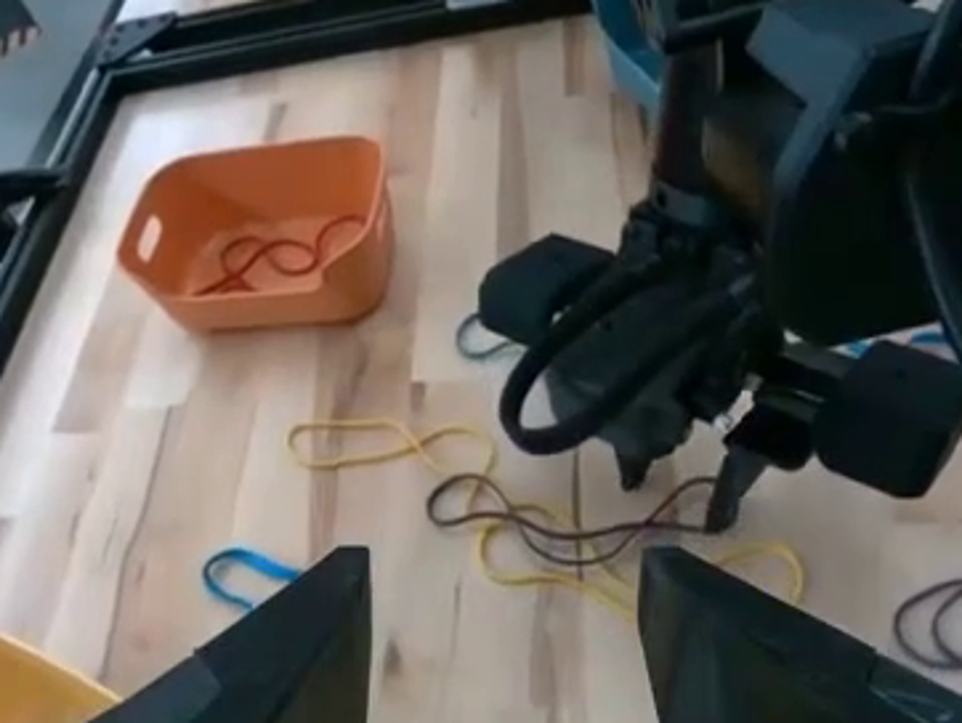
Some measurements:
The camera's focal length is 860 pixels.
width of the orange basket at (259, 224)? 16.2 cm
